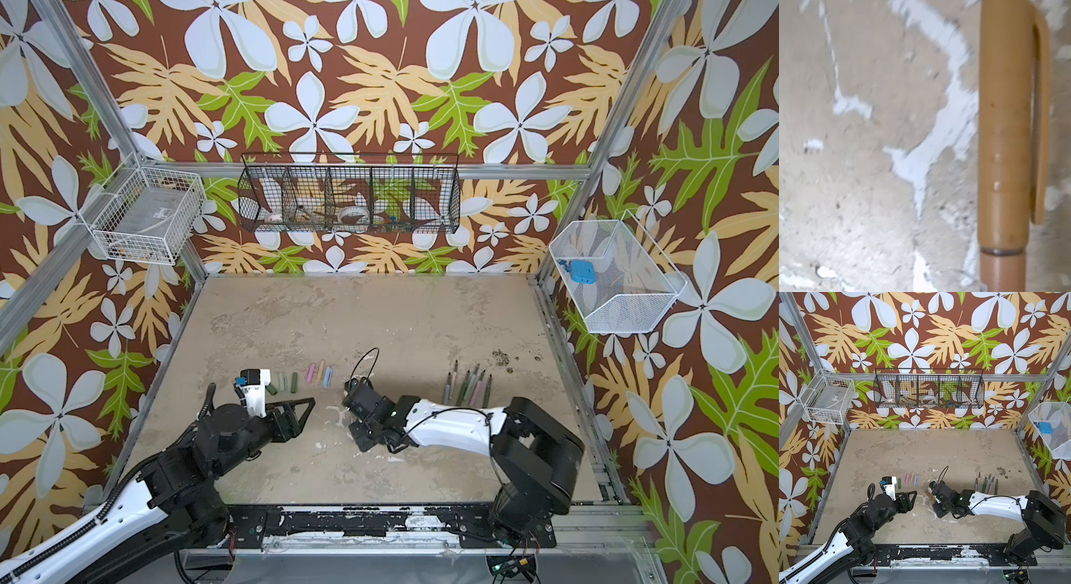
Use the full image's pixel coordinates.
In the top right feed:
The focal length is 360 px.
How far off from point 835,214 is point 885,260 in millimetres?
25

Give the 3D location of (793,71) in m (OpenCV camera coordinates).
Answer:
(-0.047, -0.025, 0.152)

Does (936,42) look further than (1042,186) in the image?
Yes

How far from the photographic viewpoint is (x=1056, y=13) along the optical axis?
12.2cm

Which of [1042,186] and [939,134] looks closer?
[1042,186]

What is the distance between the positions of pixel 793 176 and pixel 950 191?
2.41 inches

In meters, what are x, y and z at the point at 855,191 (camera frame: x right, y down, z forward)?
(-0.024, 0.017, 0.139)

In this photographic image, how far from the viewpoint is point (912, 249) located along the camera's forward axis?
0.130 meters

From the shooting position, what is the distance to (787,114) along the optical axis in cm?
15.1

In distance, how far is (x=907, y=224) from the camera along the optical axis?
0.432ft

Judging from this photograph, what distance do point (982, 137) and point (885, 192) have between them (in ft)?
0.197

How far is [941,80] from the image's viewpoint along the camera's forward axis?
13.3 centimetres

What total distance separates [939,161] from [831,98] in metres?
0.047

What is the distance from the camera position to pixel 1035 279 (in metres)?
0.115

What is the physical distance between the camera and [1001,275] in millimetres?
81

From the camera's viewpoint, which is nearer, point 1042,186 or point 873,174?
point 1042,186

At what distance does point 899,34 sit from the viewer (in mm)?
140
